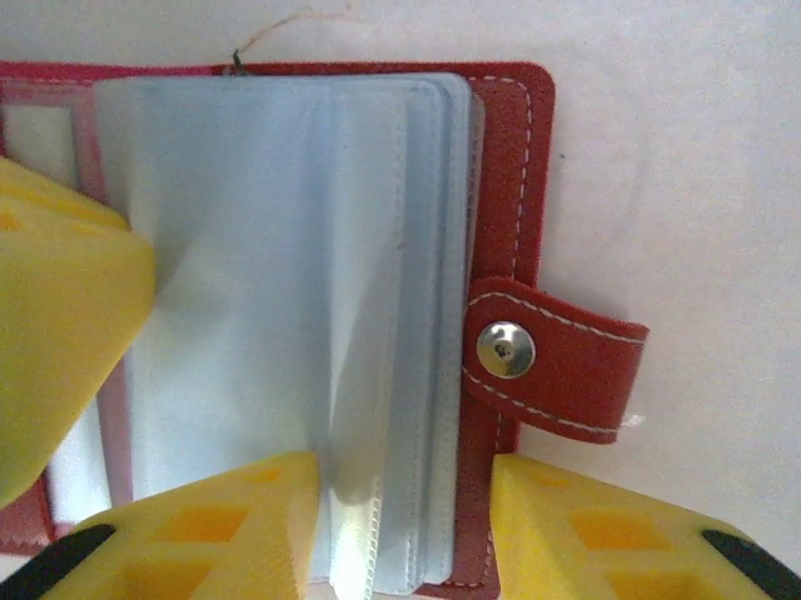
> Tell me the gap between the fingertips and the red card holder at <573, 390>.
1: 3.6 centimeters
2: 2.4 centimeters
1
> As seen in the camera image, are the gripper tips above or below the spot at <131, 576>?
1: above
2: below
1
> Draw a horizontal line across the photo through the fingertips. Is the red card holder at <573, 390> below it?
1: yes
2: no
2
